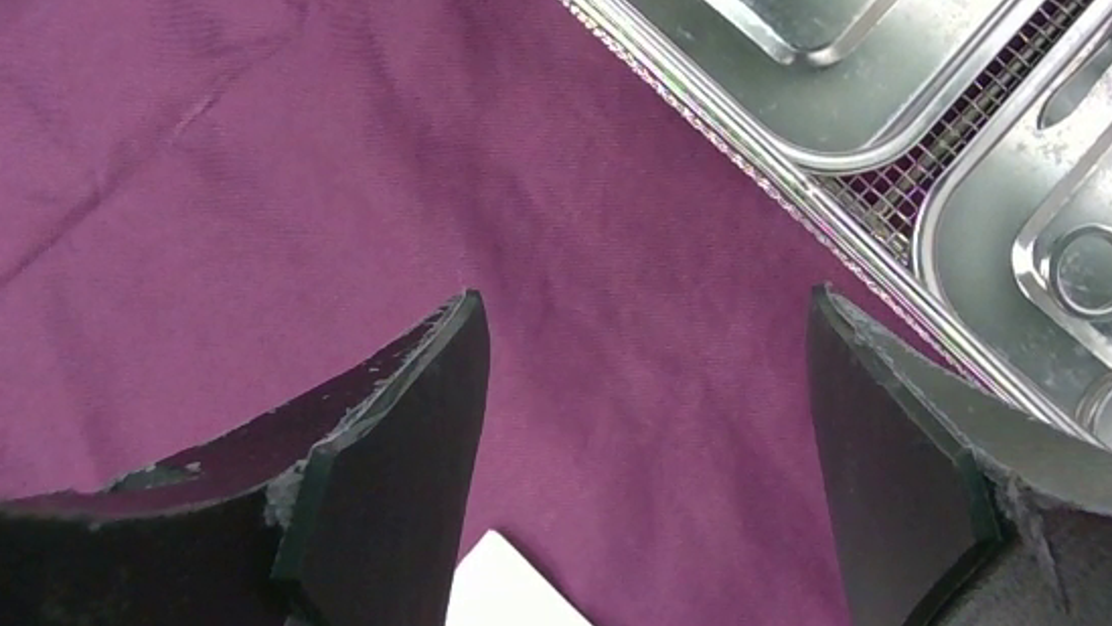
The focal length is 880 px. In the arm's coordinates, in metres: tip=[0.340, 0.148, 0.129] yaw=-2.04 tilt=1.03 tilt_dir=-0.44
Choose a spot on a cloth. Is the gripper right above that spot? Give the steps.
Cloth: at (225, 118)
Going straight down, the gripper lands at: (664, 323)
Error right in the picture ≈ -0.142 m
Error up in the picture ≈ 0.065 m
Picture right, in the arm's axes = (cos(yaw), sin(yaw)) = (cos(-2.04), sin(-2.04)) = (-0.452, -0.892)
Picture up, in the arm's axes = (-sin(yaw), cos(yaw)) = (0.892, -0.452)
Move = error right · picture right + error up · picture up = -0.142 · (-0.452, -0.892) + 0.065 · (0.892, -0.452) = (0.122, 0.097) m
Goal = tip + move = (0.340, 0.148) + (0.122, 0.097) = (0.462, 0.245) m
Length of the move = √(0.122² + 0.097²) = 0.156 m
Lined up (within 0.02 m)? 0.156 ≥ 0.02, so no
